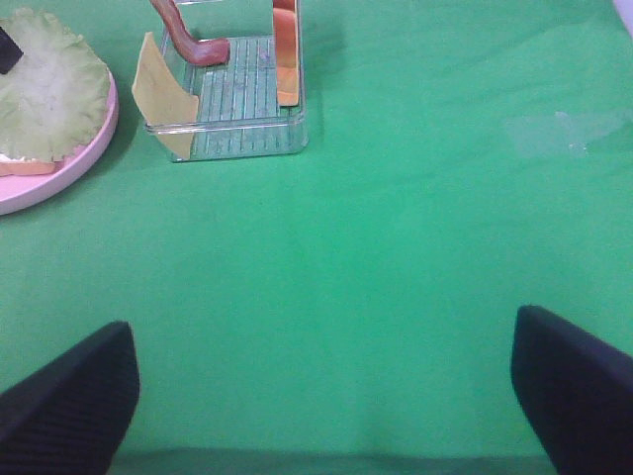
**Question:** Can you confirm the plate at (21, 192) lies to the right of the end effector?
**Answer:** no

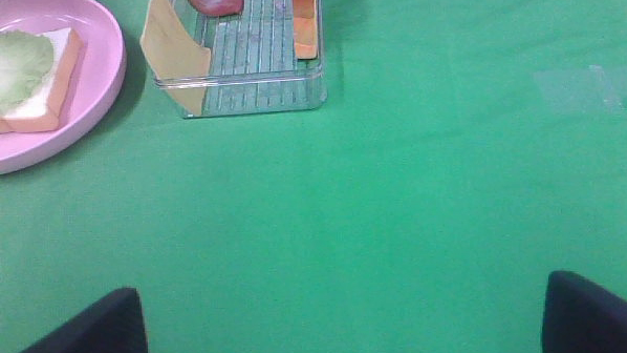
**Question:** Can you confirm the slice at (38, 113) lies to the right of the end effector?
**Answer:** no

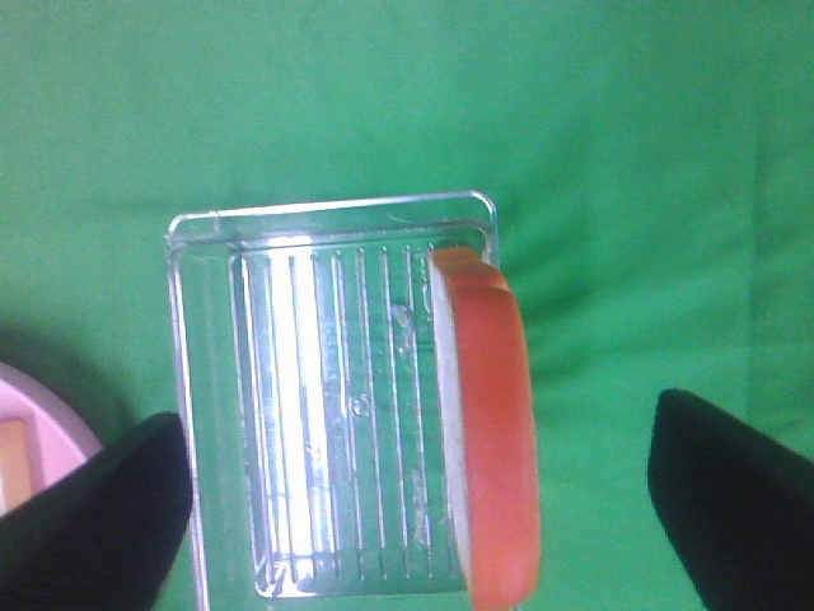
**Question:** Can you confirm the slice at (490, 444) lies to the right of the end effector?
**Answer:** yes

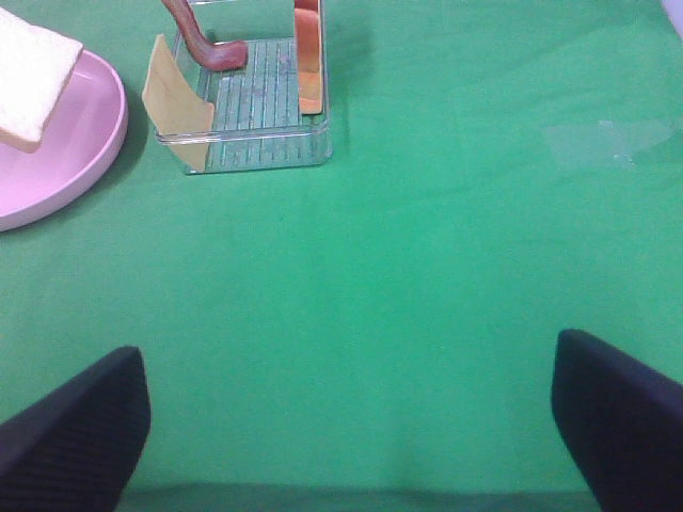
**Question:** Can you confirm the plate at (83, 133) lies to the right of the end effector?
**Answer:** no

